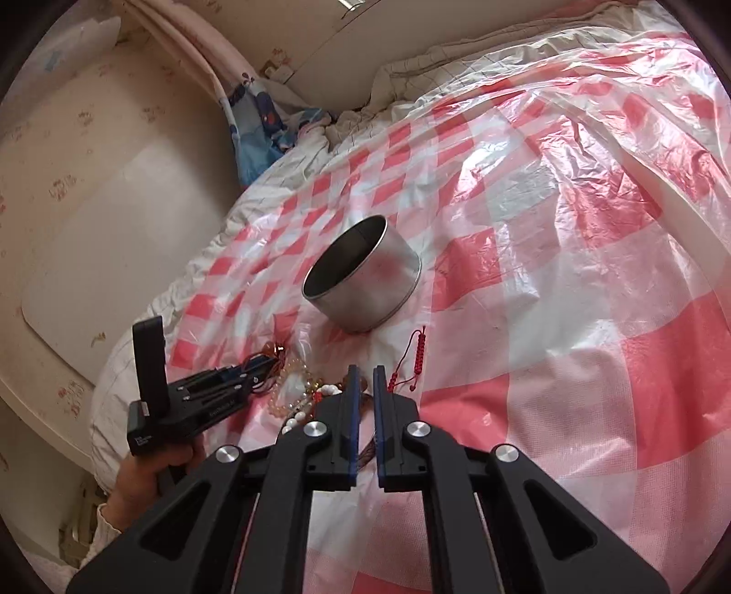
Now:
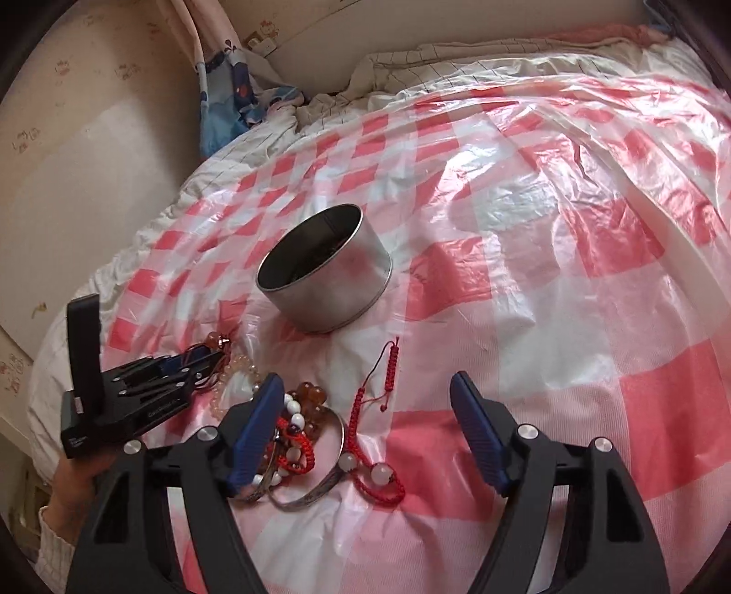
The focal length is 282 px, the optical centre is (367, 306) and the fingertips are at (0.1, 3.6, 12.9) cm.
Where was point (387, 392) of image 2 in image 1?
[416, 375]
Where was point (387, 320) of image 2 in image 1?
[416, 313]
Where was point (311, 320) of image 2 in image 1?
[353, 322]
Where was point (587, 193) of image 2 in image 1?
[586, 168]
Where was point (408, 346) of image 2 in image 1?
[434, 334]
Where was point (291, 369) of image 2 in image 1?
[338, 366]
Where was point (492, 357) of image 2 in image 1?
[503, 334]
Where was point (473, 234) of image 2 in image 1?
[486, 227]
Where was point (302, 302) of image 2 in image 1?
[344, 307]
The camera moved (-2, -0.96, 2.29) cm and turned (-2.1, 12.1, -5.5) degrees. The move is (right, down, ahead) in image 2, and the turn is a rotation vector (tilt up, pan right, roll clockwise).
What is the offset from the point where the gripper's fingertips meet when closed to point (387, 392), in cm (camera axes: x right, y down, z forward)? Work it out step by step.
Same point in image 1: (416, 375)
Lens distortion: small
Without the rotation = (416, 375) rotated by (2.1, -12.1, 5.5) degrees = (350, 365)
Shift in x = 350 - 387 = -37 px
Pixels from centre = 350 - 367 = -17 px
Depth = (focal length * move right - pixels from centre * move ahead) / shift = (282 * (-2) - (-17) * 2.29) / (-37) = (-564 - (-38.93)) / (-37) = -525.07 / (-37) = 14.2 cm
Right of the camera ~ 1.1 cm
Down from the camera ~ 4.5 cm
From the fingertips = (right, down, depth) - fingertips = (1.1, 4.5, 14.2) - (0.1, 3.6, 12.9) = (1.0, 0.9, 1.3) cm
Is that point where the fingertips would close? maybe
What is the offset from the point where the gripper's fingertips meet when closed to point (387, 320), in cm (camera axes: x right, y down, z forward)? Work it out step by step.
Same point in image 1: (416, 313)
Lens distortion: small
Without the rotation = (416, 313) rotated by (2.1, -12.1, 5.5) degrees = (356, 304)
Shift in x = 356 - 387 = -31 px
Pixels from centre = 356 - 367 = -11 px
Depth = (focal length * move right - pixels from centre * move ahead) / shift = (282 * (-2) - (-11) * 2.29) / (-31) = (-564 - (-25.19)) / (-31) = -538.81 / (-31) = 17.4 cm
Right of the camera = (x - centre x) * depth / focal length = (387 - 367) * 17.4 / 282 = 1.2 cm
Down from the camera = (y - centre y) * depth / focal length = (320 - 306) * 17.4 / 282 = 0.9 cm
From the fingertips = (right, down, depth) - fingertips = (1.2, 0.9, 17.4) - (0.1, 3.6, 12.9) = (1.1, -2.7, 4.5) cm
Is that point where the fingertips would close? no
